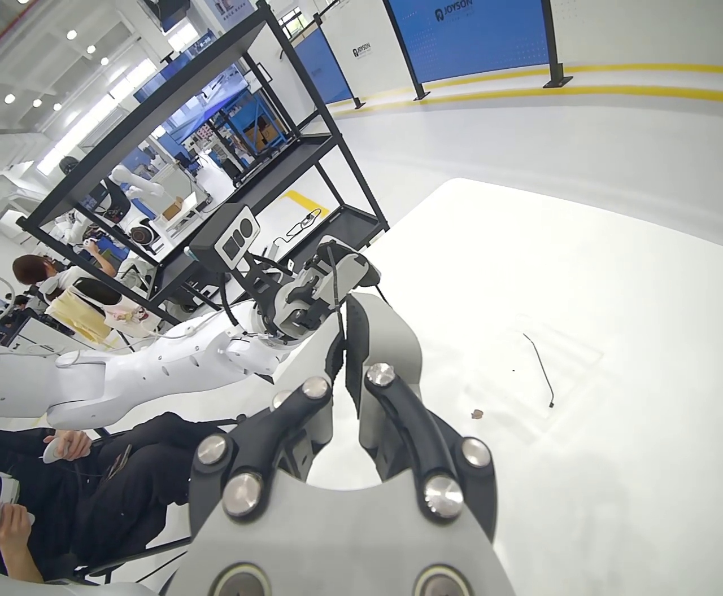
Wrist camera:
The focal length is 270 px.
(1) Camera-wise, the spot at pixel (205,66) or the spot at pixel (313,62), which is closer?
Solution: The spot at pixel (205,66).
(2) Camera-wise, the spot at pixel (308,250) or the spot at pixel (383,185), which is closer?
Solution: The spot at pixel (308,250).
(3) Between the spot at pixel (582,114) and the spot at pixel (621,261), what's closest to the camera?
Solution: The spot at pixel (621,261).
(4) Please report the distance between the lens and the spot at pixel (269,58).
Solution: About 3.61 m.
(5) How far off is the spot at pixel (383,185) from the spot at pixel (308,250)?
Solution: About 1.37 m.
